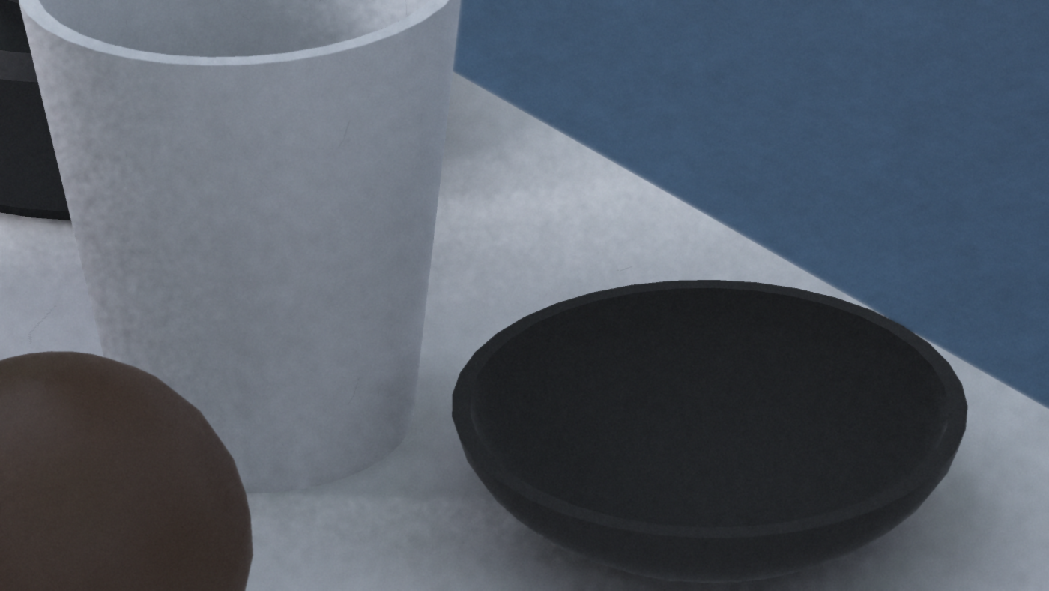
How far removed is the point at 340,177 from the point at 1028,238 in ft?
5.43

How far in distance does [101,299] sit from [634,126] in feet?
5.77

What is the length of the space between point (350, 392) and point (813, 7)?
1951mm

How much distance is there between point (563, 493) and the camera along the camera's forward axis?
550 mm

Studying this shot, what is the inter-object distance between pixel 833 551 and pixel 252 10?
0.14 metres

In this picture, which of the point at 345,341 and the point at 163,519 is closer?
the point at 163,519

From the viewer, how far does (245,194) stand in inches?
20.68

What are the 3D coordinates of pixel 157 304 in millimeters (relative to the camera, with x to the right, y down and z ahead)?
(-59, 2, 542)

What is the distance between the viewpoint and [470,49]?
2421mm

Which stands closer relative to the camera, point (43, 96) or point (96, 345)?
point (43, 96)

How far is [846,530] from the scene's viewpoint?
0.51 meters

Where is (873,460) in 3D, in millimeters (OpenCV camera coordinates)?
(58, 27, 555)

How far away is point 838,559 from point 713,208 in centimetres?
165.5

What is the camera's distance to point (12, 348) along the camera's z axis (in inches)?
23.83

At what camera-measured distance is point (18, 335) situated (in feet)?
2.00

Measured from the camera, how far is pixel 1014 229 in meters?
2.16

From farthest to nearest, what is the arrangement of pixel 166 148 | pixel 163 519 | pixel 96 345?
pixel 96 345 → pixel 166 148 → pixel 163 519

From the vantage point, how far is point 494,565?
0.54 metres

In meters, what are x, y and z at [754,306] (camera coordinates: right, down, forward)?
(0.040, 0.002, 0.577)

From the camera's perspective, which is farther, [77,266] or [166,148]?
[77,266]

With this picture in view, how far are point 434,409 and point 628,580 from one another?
0.210 ft

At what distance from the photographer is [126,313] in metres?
0.55

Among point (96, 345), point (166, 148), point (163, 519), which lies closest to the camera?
point (163, 519)
